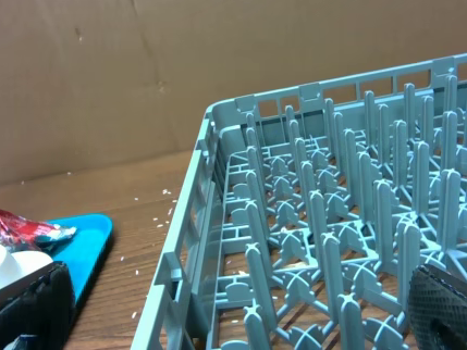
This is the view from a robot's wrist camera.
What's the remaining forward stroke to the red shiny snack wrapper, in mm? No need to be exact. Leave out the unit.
281
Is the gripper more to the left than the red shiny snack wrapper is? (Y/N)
N
